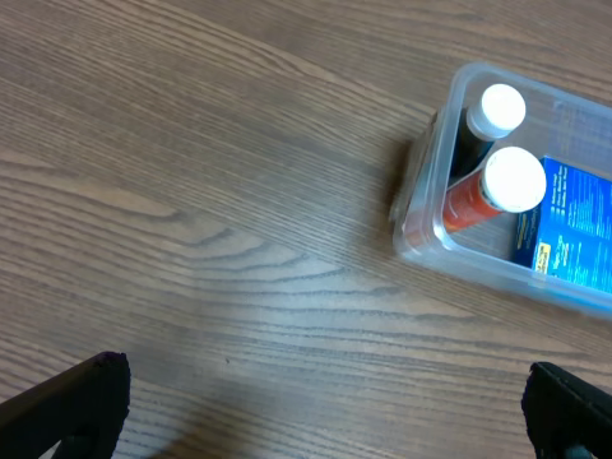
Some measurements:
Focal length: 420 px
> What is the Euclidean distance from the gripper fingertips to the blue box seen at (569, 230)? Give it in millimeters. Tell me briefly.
312 mm.
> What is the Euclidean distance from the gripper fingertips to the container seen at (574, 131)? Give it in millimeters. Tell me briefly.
301 mm.
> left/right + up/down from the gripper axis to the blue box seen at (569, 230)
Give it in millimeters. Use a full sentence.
It's 198 mm right and 74 mm down in the gripper's frame.
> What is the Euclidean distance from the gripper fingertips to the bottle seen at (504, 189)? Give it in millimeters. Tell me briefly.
153 mm.
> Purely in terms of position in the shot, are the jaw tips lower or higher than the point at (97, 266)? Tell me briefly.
In the shot, the jaw tips appear lower than the point at (97, 266).
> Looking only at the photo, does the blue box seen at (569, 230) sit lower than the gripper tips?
No.
